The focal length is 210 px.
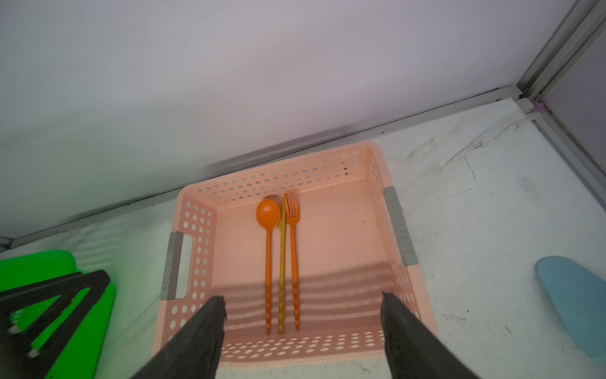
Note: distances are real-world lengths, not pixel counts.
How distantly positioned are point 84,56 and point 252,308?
0.345m

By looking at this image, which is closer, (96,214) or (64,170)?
(64,170)

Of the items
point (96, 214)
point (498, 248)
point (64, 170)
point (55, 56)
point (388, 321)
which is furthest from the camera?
point (96, 214)

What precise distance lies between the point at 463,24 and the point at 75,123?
52.2 centimetres

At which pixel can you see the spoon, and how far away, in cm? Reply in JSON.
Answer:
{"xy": [268, 213], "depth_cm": 33.4}

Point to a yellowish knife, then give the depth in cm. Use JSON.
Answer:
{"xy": [282, 262], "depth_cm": 31.4}

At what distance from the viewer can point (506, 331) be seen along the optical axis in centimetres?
23.1

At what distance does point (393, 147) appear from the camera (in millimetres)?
351

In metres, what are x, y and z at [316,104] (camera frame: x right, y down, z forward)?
(0.027, -0.115, 0.330)

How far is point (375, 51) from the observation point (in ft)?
0.901

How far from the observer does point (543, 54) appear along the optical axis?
0.313 meters

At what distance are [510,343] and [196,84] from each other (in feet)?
1.497

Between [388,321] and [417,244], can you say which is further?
[417,244]

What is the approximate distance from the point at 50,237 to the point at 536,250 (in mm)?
879

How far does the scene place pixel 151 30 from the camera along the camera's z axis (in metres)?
0.215

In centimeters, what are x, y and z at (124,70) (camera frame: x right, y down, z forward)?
(-20.1, -12.2, 24.3)

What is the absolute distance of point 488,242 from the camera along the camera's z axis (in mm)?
267

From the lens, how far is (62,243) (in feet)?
1.504

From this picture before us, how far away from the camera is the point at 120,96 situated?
0.880 feet
